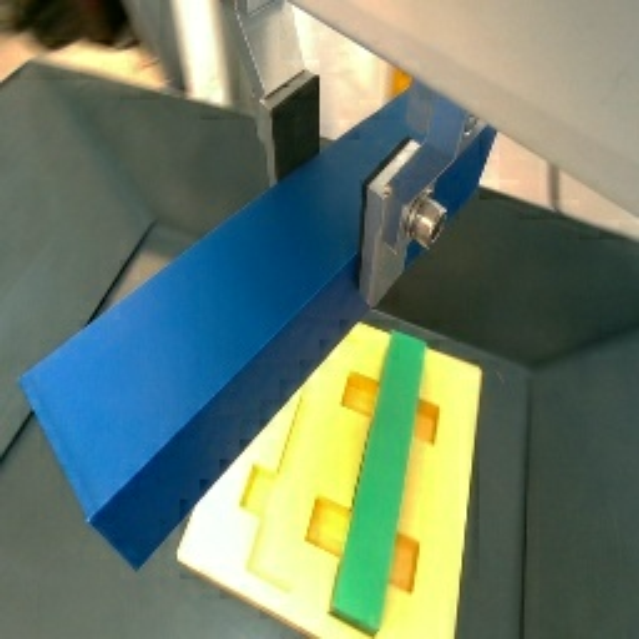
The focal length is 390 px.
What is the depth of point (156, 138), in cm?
49.2
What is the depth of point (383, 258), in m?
0.131
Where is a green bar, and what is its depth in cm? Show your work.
Position in the image: (368, 560)
Edge pixels: (361, 479), (403, 486)
Size in pixels = √((403 − 361)² + (486 − 479)²) = 43 px
True size ≈ 3.5 cm
Distance from the camera = focal length × true size / size in pixels = 390 × 3.5 / 43 = 31.7 cm
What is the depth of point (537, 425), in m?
0.425
